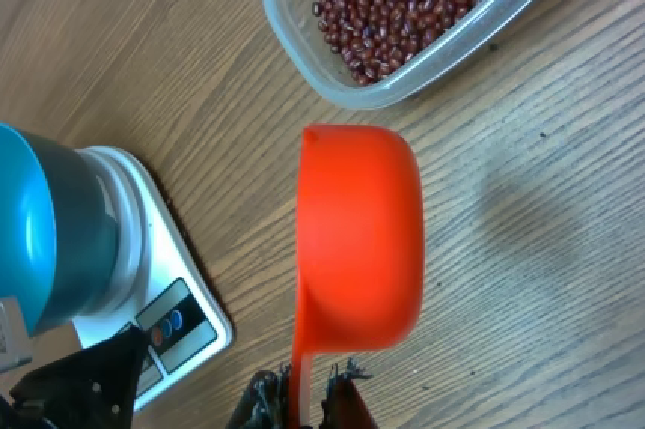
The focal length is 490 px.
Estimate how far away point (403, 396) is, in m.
0.308
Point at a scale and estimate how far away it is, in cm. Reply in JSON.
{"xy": [157, 298], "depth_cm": 38.8}
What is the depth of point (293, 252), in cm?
34.8
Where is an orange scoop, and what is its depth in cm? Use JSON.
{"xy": [360, 193], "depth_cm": 9.3}
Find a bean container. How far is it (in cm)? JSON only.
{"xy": [338, 88], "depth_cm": 24.6}
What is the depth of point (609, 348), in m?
0.249
